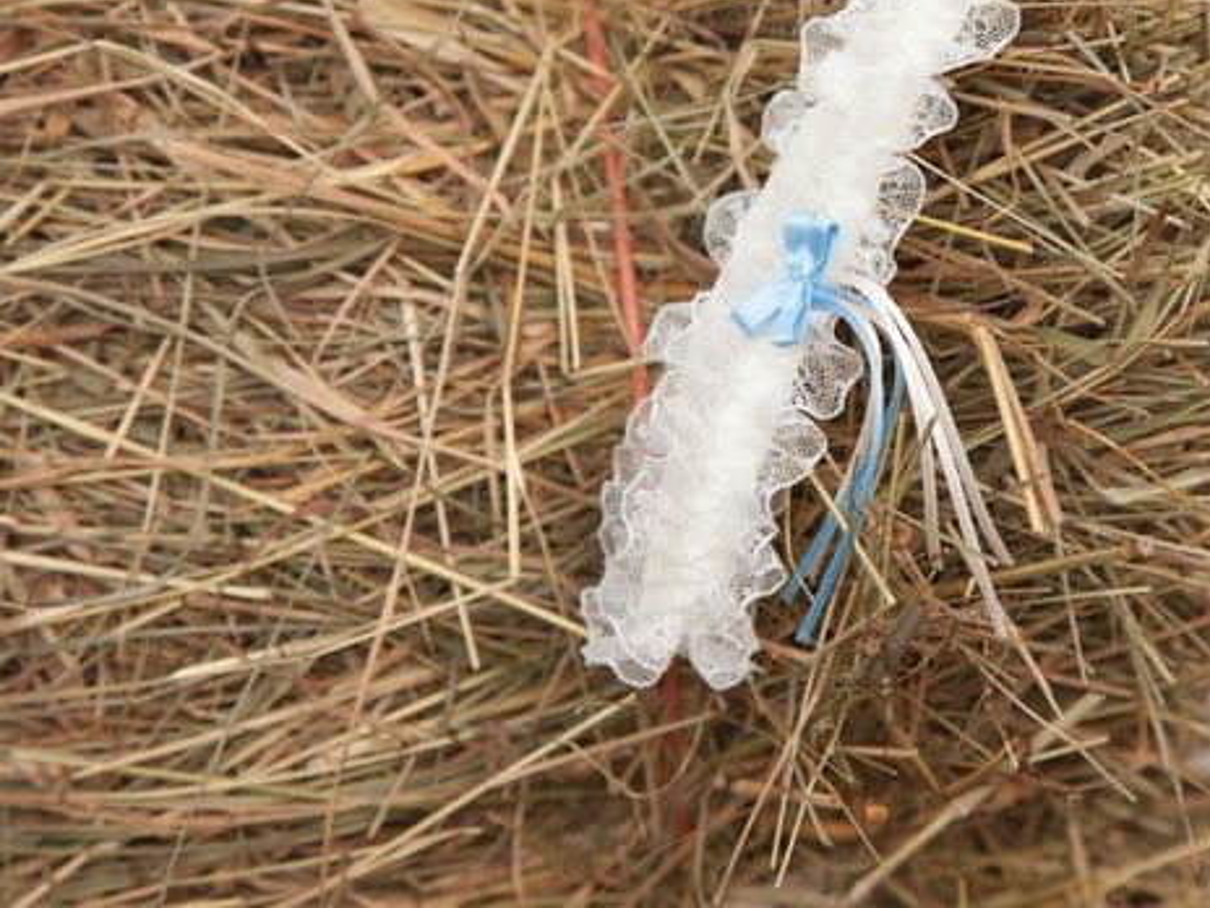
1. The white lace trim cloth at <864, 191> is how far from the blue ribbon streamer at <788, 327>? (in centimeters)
roughly 3.2 centimeters
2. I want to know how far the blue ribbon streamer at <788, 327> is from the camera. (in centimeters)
Estimated at 56.5 centimeters.
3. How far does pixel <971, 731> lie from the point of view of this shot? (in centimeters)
Estimated at 60.8 centimeters.
